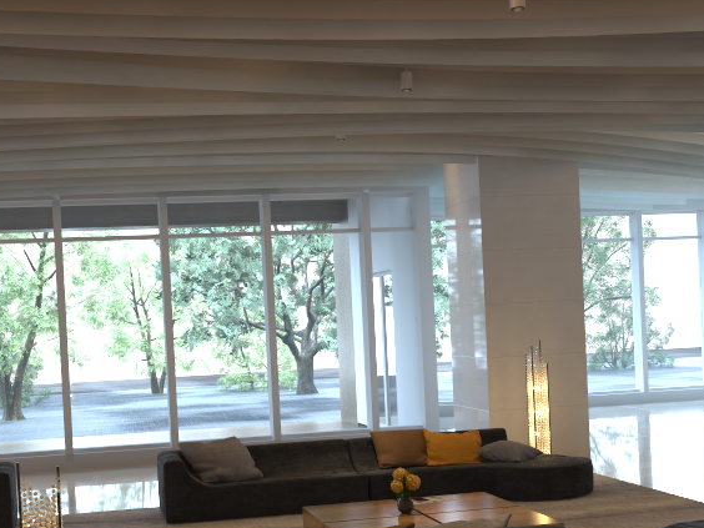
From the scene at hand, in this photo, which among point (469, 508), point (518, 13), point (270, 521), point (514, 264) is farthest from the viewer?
point (514, 264)

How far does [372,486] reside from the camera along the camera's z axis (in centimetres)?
1015

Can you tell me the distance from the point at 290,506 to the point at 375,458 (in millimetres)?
1217

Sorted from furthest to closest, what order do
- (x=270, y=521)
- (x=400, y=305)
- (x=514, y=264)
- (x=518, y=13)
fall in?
(x=400, y=305), (x=514, y=264), (x=270, y=521), (x=518, y=13)

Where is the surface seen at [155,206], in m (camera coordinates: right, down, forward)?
(-2.63, -0.76, 14.77)

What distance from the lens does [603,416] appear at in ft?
59.6

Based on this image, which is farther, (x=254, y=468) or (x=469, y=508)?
(x=254, y=468)

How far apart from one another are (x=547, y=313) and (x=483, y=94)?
4691 mm

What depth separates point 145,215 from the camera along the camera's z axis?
14731mm

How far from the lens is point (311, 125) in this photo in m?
10.3

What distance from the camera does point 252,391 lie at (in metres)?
14.9

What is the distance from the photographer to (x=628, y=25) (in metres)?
7.29

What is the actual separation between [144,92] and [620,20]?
12.4ft

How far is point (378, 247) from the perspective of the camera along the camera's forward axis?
50.8ft

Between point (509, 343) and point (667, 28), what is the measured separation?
623 cm

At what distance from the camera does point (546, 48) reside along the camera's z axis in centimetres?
800

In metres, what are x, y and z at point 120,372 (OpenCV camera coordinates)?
(-3.08, 1.44, 14.51)

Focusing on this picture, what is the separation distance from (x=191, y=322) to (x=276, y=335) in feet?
3.84

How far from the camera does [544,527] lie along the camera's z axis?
5999 millimetres

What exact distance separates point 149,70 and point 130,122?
2.41m

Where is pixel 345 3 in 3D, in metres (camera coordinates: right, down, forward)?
(-0.05, -1.57, 6.84)

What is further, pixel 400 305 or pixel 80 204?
pixel 400 305

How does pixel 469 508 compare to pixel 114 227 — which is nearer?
pixel 469 508
